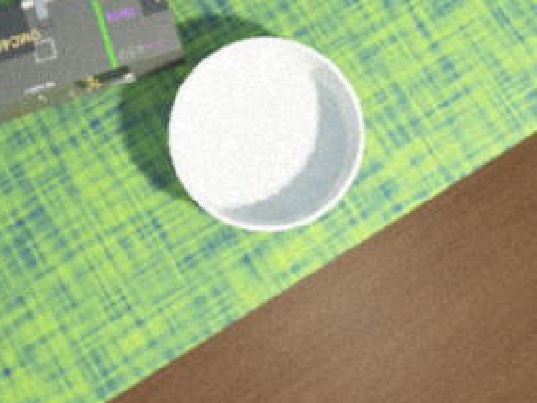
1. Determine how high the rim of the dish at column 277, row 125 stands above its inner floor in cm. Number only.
1.9
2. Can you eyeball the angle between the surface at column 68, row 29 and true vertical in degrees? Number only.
90
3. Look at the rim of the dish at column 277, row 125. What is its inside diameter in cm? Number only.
7.7
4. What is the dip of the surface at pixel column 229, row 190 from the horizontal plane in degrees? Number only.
0
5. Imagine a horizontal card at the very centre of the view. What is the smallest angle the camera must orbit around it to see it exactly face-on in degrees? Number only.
4
